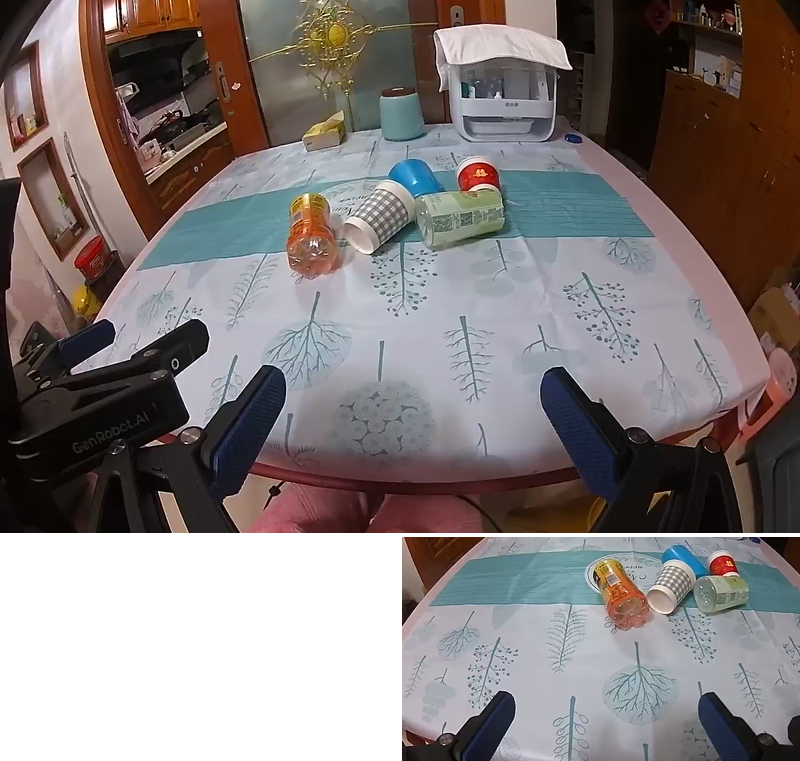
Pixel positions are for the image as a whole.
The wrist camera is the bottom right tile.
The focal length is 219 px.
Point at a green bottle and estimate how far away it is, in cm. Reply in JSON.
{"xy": [721, 593], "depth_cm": 36.4}
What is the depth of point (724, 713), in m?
0.084
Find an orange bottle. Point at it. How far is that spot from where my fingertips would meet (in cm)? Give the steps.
Where the fingertips would meet: at (607, 683), depth ≈ 13.1 cm
Orange bottle: at (621, 591), depth ≈ 35.4 cm
Forward = object depth - fingertip depth = 35.4 - 13.1 = 22.3 cm
Right of the fingertips ≈ 2.2 cm
Down from the fingertips ≈ -9.2 cm
Distance = √(forward² + right² + down²) = √(22.3² + 2.2² + (-9.2)²) = 24.2 cm
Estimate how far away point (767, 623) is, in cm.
38.9
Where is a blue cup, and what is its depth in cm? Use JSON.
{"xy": [682, 558], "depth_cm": 44.7}
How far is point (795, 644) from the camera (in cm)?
34.5
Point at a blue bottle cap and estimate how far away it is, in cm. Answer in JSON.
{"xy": [754, 540], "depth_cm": 76.8}
